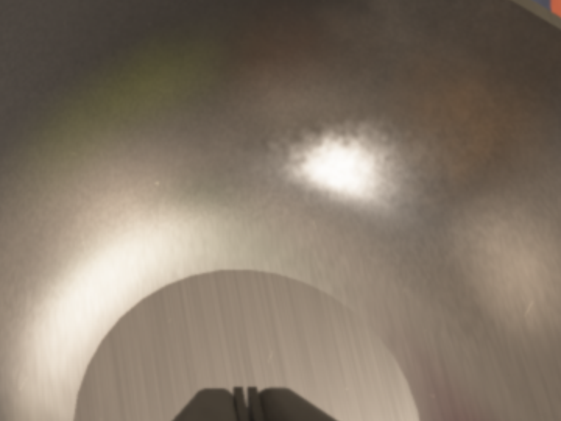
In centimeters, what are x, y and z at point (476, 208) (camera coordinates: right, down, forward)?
(4.5, 0.0, 21.2)

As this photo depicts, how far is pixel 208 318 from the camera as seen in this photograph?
0.206 meters

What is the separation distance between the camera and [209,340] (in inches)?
8.03

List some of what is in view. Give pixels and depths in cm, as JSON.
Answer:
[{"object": "bowl", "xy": [262, 242], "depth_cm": 21.7}]

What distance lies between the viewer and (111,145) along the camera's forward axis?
0.201 meters

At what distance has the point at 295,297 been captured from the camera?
0.701 feet

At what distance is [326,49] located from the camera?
0.206 metres

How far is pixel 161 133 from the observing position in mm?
206

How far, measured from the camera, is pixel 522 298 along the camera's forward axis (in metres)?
0.209

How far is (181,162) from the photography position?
210 mm

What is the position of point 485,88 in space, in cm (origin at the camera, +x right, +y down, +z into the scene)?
(4.5, -2.7, 20.4)
